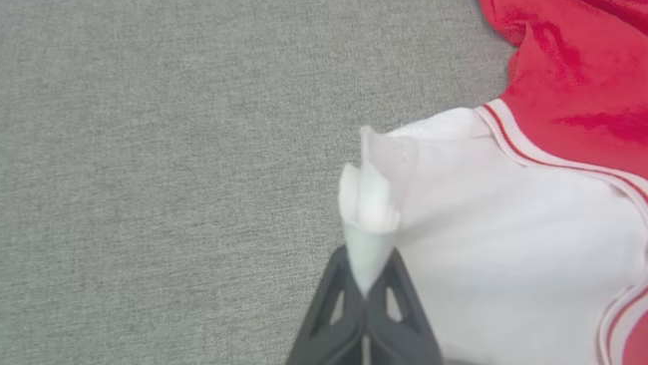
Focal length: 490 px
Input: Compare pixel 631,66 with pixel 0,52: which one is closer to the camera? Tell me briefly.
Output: Of pixel 631,66 and pixel 0,52, nearest the camera position is pixel 631,66.
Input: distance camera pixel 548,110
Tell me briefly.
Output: In this image, the depth of pixel 548,110 is roughly 225mm.
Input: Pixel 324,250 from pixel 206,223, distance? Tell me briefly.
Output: In the real scene, pixel 324,250 and pixel 206,223 are separated by 53mm, point to point.
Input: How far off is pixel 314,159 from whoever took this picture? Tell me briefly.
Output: The range from the camera to pixel 314,159 is 230mm.
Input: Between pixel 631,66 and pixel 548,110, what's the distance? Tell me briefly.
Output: distance from pixel 631,66 to pixel 548,110 is roughly 51mm
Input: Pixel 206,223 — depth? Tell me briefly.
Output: The camera sees pixel 206,223 at a depth of 220mm.
